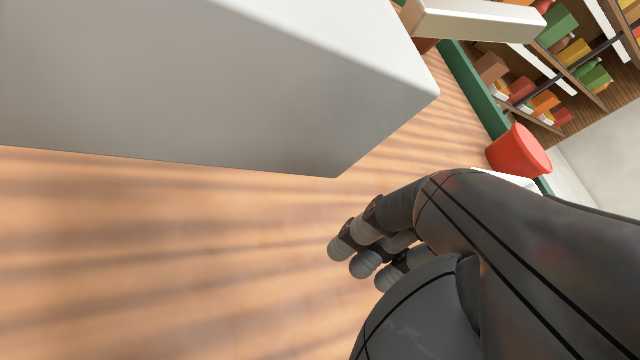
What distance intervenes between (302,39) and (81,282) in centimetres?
19.4

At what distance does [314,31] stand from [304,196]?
274 mm

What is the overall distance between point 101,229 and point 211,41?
19.4cm

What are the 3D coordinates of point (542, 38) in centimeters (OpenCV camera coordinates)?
(150.5, -95.7, 254.0)

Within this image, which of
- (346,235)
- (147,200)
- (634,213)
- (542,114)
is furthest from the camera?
(634,213)

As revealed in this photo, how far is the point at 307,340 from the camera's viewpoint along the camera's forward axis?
269mm

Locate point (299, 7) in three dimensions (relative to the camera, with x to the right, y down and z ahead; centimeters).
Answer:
(-0.4, -3.6, 7.8)

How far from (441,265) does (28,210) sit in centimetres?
22.1

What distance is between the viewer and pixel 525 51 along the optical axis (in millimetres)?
2587

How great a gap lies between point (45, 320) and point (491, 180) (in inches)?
8.20

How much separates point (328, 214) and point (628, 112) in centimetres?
622.6

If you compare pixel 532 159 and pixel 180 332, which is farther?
pixel 532 159

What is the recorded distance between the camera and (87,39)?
0.198 ft

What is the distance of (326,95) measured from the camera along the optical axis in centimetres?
9.3

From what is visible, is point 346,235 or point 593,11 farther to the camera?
point 593,11

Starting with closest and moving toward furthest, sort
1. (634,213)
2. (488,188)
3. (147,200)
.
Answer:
(488,188)
(147,200)
(634,213)

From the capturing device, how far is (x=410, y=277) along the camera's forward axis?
7.9 cm

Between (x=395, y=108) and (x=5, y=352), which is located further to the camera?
(x=5, y=352)

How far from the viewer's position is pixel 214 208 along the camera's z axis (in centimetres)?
27.7

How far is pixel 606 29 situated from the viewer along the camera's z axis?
2661mm

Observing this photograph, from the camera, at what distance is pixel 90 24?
2.30 inches

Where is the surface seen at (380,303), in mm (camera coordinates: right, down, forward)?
(13, 27, 83)

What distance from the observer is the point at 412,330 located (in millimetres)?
72
